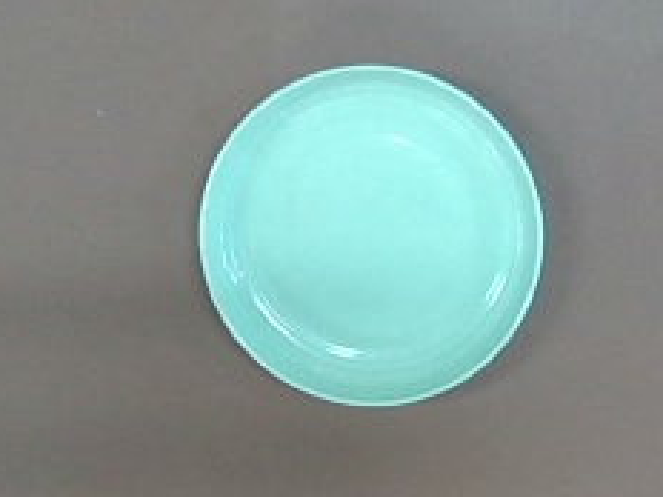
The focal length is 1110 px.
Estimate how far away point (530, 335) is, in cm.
67.0
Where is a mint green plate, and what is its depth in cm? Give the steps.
Location: (372, 207)
Edges: (201, 234), (541, 234)
Span in pixels = 541 - 201 = 340 px
True span ~ 19.7 cm
Distance from the camera = focal length * true span / span in pixels = 1110 * 19.7 / 340 = 64.3 cm
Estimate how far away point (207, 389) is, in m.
0.68
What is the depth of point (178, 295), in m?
0.67
